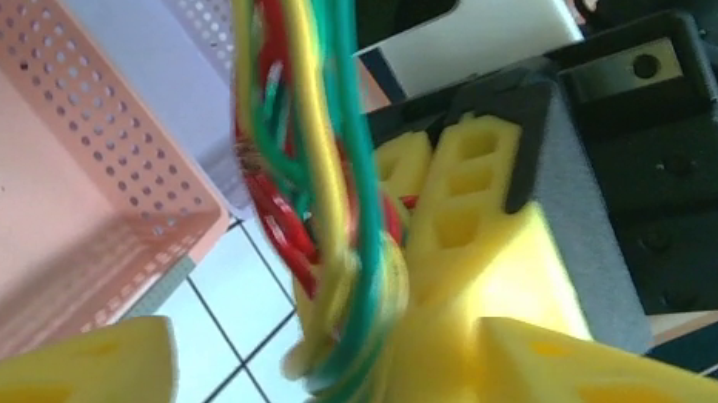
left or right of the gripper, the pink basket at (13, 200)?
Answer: left
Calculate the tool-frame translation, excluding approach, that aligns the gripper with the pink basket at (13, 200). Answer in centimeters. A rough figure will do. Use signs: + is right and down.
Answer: (-21, 16)
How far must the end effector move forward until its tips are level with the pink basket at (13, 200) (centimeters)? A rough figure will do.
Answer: 28
